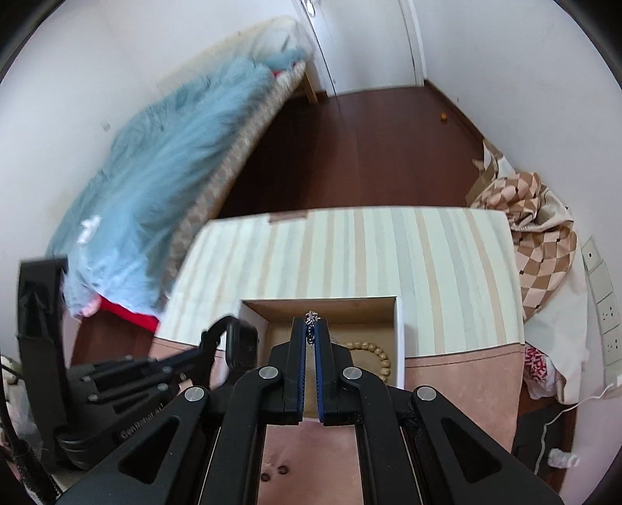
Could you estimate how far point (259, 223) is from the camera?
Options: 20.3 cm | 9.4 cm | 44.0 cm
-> 44.0 cm
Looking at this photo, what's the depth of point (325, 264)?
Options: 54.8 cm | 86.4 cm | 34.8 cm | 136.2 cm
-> 34.8 cm
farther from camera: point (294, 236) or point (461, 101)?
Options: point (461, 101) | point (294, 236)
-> point (461, 101)
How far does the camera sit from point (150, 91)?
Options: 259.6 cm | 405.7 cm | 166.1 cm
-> 166.1 cm
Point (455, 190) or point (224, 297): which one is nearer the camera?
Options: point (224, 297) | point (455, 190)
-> point (224, 297)
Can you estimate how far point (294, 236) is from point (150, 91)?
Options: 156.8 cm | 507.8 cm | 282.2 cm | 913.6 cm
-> 282.2 cm
